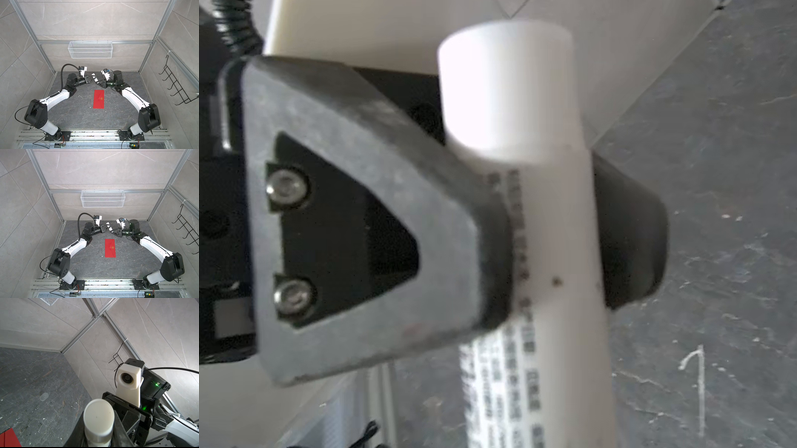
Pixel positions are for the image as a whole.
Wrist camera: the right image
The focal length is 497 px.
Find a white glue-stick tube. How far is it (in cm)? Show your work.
Location: (538, 377)
Endpoints: (459, 352), (608, 339)
Size in pixels = √((608 − 459)² + (352 − 339)²) = 150 px
Actual size ≈ 2.3 cm
Distance = focal length × actual size / size in pixels = 497 × 2.3 / 150 = 7.6 cm
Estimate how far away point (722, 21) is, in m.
0.676
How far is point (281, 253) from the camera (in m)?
0.100
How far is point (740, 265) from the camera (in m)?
0.438
